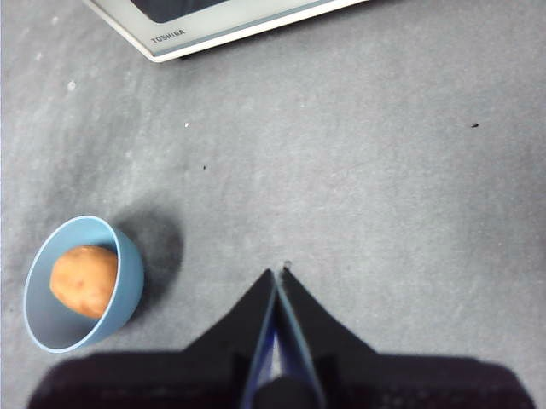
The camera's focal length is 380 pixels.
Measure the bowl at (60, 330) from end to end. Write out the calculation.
True size ~ 11.8 cm
Opposite edges: (41, 348), (119, 231)
Size in the image = sqrt((119 - 41)**2 + (348 - 231)**2) = 141 px
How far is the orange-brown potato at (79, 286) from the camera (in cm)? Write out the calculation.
True size ~ 5.7 cm
Opposite edges: (72, 309), (93, 246)
Size in the image = sqrt((93 - 72)**2 + (309 - 246)**2) = 66 px
Distance = focal length * true size / size in the image = 380 * 5.7 / 66 = 32.8 cm
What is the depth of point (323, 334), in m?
0.09
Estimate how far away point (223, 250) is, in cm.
35.0
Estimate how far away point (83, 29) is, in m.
0.58
